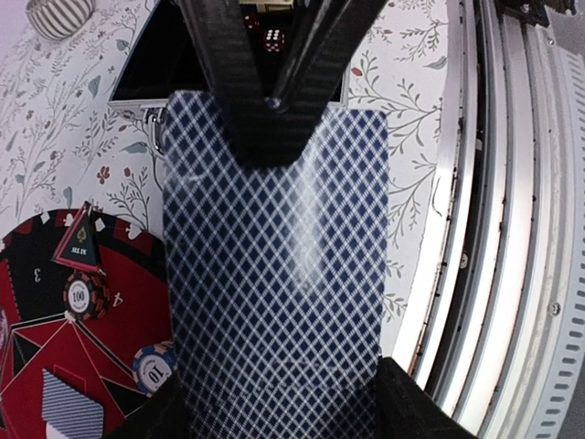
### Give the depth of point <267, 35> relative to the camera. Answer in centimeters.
23.7 cm.

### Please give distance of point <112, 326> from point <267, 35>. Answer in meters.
0.276 m.

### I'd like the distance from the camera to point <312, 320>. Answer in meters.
0.080 m.

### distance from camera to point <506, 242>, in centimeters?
19.3 cm.

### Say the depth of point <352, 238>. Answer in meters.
0.082 m.

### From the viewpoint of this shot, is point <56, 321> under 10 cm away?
No.

